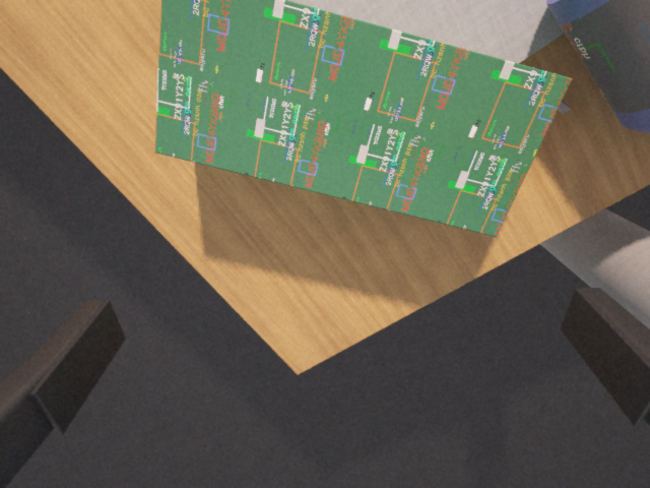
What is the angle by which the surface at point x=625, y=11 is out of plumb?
55 degrees.
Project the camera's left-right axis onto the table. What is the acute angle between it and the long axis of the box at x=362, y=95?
14 degrees.
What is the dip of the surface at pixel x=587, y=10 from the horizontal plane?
59 degrees.
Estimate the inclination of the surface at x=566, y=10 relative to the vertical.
11 degrees.
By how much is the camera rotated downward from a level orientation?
65 degrees.
